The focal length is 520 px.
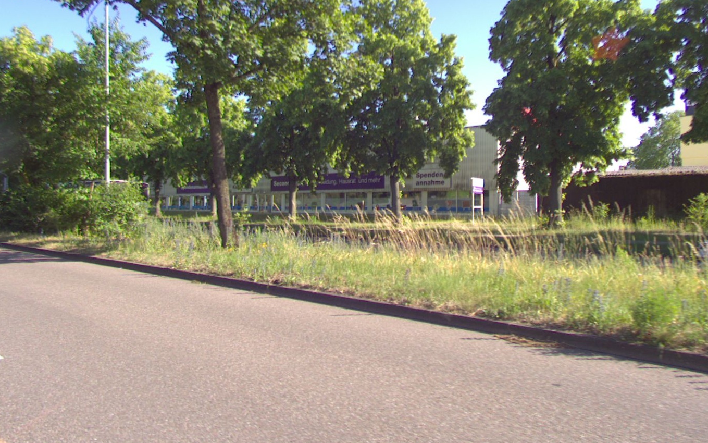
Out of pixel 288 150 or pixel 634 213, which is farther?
pixel 288 150

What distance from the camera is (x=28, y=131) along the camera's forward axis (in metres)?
18.7

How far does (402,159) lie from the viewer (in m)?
31.9

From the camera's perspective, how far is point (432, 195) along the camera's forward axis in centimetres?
4277

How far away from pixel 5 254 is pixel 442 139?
89.5ft

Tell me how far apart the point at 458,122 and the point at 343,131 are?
7284 mm

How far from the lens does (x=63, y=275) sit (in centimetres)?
1033

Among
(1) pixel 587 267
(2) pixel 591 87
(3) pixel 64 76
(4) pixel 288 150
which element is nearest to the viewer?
(1) pixel 587 267

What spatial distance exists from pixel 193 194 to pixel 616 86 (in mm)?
51611

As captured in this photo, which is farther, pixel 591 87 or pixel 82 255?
pixel 591 87

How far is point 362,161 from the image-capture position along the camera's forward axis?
36.5 meters

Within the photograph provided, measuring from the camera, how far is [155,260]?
11187 mm

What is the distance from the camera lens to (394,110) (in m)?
29.6

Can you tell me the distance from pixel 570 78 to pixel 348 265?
21328mm

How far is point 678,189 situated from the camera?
99.3ft

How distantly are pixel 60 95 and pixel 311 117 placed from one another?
1518cm

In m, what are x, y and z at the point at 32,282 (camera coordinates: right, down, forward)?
(-5.83, 1.07, 9.51)

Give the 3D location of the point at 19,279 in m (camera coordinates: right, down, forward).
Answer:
(-6.32, 1.06, 9.87)

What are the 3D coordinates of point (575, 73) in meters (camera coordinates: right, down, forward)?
(10.62, -6.89, 24.50)

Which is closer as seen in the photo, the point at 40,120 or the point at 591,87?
the point at 40,120

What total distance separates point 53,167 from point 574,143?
21396 millimetres

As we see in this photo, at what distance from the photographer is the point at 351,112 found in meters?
31.0

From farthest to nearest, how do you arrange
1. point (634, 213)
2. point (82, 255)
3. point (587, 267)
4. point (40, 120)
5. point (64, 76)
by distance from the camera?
point (634, 213), point (64, 76), point (40, 120), point (82, 255), point (587, 267)
